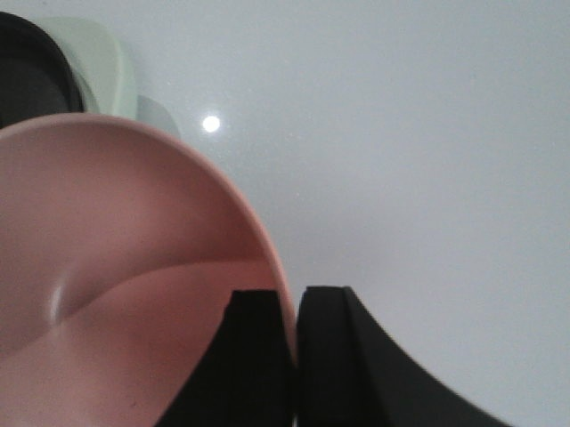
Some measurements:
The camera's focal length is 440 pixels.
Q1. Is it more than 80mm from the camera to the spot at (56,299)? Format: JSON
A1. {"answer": true}

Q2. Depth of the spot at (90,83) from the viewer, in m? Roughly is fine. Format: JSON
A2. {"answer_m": 0.27}

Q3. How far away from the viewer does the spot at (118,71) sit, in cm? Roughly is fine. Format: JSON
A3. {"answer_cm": 27}

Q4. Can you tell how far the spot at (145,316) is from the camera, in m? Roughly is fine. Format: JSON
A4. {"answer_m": 0.16}

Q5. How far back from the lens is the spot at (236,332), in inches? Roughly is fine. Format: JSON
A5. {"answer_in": 4}

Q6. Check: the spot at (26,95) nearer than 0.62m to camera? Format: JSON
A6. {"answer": true}

